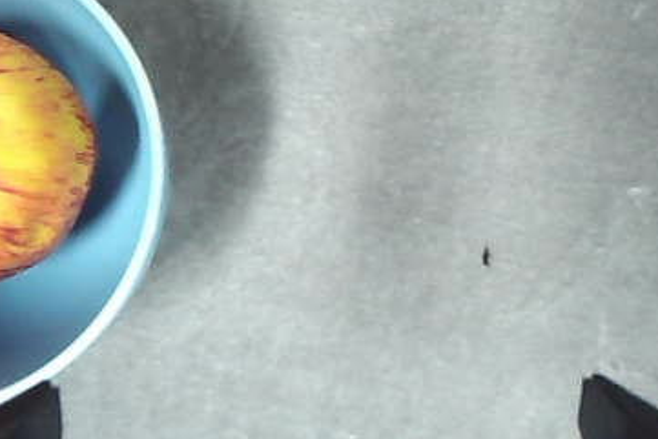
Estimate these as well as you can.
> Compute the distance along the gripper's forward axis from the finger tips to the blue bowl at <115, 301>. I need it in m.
0.070 meters
